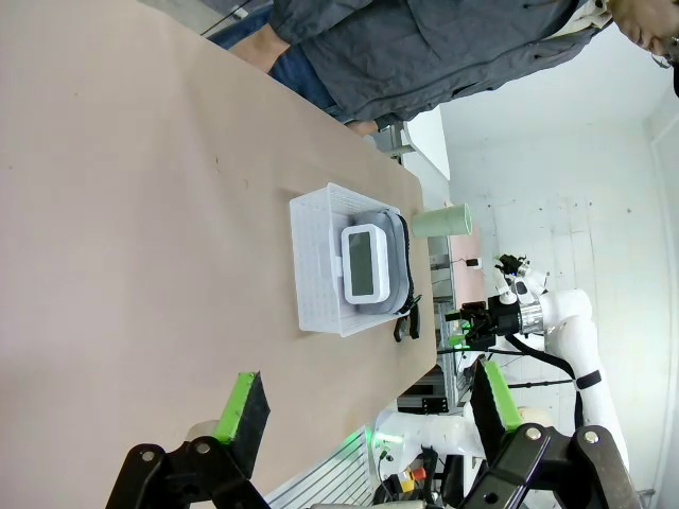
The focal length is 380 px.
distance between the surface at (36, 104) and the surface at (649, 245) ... 143.9 inches
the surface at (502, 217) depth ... 126.4 inches
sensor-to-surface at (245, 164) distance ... 19.0 inches
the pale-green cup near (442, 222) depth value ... 40.0 inches
